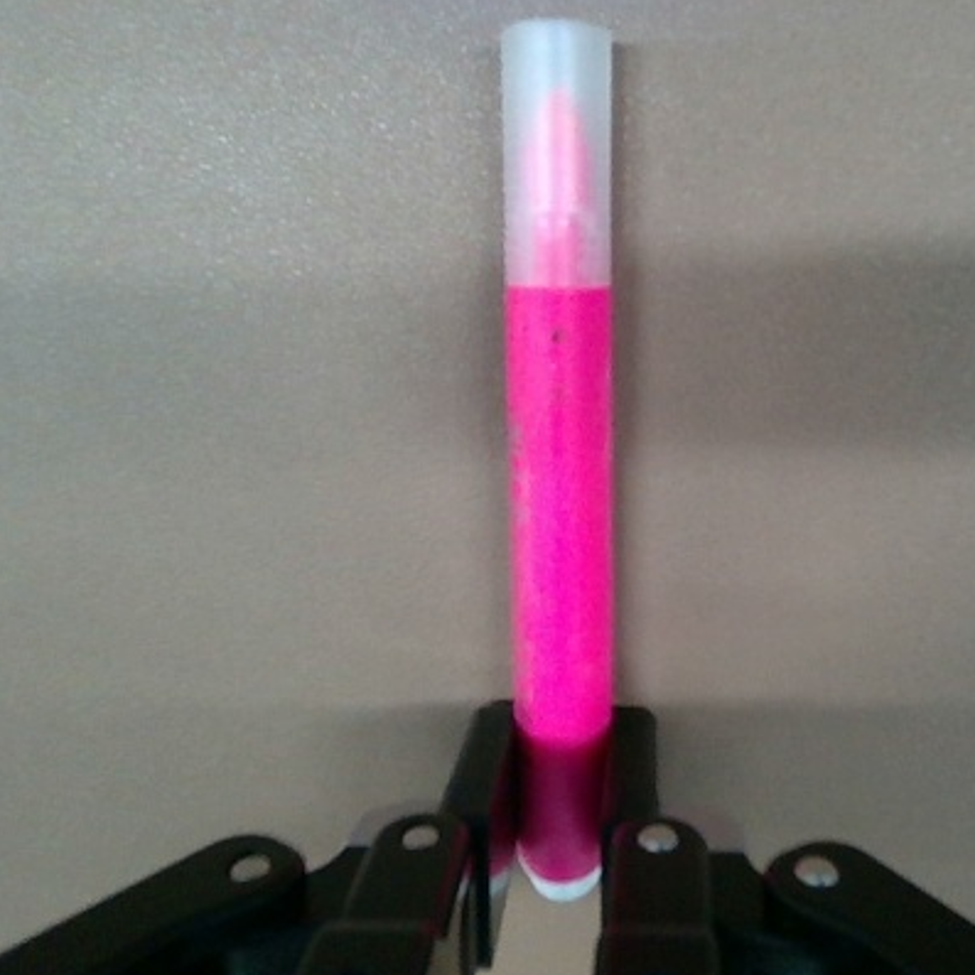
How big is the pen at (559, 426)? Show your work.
True span ≈ 13.1 cm
Endpoints: (557, 20), (562, 897)
Span in pixels = sqrt((562 - 557)^2 + (897 - 20)^2) = 877 px
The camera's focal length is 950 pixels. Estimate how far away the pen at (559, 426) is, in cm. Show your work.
Distance = focal length * true span / span in pixels = 950 * 13.1 / 877 = 14.2 cm
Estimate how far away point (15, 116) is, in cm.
14.5
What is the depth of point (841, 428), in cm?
14.8
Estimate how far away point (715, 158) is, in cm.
14.1
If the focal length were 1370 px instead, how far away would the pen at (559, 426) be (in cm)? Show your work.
Distance = focal length * true span / span in pixels = 1370 * 13.1 / 877 = 20.5 cm
